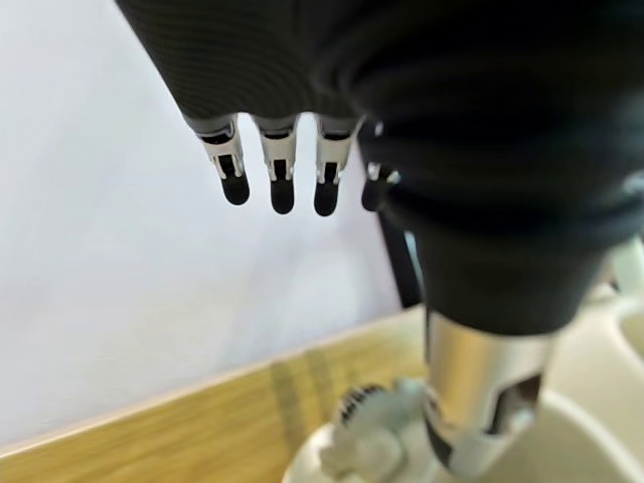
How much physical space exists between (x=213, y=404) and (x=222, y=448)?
0.02 m

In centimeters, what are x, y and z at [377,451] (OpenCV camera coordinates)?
(1.6, 6.6, 10.9)

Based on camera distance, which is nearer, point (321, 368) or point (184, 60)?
point (184, 60)

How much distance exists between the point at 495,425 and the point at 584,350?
103 mm

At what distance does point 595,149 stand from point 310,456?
0.15 meters

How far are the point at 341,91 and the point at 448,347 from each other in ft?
0.19

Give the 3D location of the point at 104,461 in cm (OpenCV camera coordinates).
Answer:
(-8.9, 7.8, 12.2)

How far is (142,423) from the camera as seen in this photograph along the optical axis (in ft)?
0.43

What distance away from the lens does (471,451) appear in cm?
8.2

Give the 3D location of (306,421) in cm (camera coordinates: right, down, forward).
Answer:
(-1.3, 8.4, 16.4)

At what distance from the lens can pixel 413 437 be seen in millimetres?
109

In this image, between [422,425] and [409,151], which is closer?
[409,151]

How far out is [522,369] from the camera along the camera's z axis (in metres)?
0.07

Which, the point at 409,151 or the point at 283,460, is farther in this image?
the point at 283,460

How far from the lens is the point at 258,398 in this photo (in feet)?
0.51

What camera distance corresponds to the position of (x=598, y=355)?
140 millimetres

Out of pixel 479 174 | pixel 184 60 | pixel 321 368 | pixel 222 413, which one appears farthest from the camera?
pixel 321 368

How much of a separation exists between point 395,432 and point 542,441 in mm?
73

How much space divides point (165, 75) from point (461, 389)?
99mm

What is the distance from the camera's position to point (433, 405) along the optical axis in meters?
0.08

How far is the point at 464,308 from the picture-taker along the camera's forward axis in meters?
0.06

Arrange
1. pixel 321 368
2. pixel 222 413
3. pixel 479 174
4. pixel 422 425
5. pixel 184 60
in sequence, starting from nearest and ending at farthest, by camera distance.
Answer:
1. pixel 479 174
2. pixel 184 60
3. pixel 422 425
4. pixel 222 413
5. pixel 321 368

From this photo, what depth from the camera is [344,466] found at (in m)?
0.12
